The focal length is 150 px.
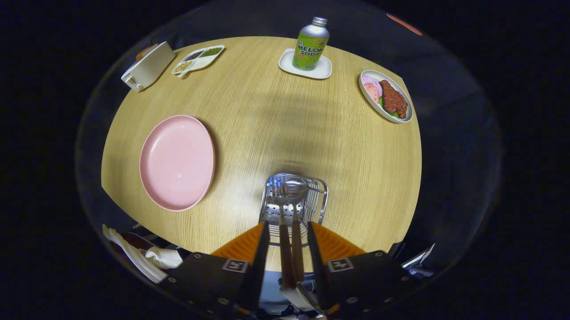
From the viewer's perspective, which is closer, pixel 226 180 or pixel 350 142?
pixel 226 180

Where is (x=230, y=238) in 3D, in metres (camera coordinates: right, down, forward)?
(-0.111, 0.159, 0.230)

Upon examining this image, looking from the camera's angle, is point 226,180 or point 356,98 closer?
point 226,180

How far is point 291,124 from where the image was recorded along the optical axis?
0.27 meters

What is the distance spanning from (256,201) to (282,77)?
0.32m

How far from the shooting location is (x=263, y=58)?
28.4cm

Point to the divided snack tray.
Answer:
(198, 60)

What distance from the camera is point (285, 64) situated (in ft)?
0.92

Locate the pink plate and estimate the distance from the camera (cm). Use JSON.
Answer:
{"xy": [177, 162], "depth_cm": 23.2}

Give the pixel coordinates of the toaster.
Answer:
(148, 66)

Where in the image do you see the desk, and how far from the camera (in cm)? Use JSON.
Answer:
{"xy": [266, 115], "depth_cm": 26.9}

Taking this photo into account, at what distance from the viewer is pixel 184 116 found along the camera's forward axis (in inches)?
8.49

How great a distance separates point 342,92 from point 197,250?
1.742 ft

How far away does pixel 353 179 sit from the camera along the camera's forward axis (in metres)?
0.27

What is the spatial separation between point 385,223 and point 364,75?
0.45 m

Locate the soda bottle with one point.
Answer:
[311,44]

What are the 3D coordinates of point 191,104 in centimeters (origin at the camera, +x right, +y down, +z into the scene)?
(-22.2, -16.4, 25.1)

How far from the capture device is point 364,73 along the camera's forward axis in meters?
0.28

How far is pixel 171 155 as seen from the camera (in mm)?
230

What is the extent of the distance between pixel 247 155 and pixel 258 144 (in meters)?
0.03

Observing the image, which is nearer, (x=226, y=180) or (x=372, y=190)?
(x=226, y=180)

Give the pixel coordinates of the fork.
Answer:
(279, 209)

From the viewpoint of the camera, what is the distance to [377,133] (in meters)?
0.29
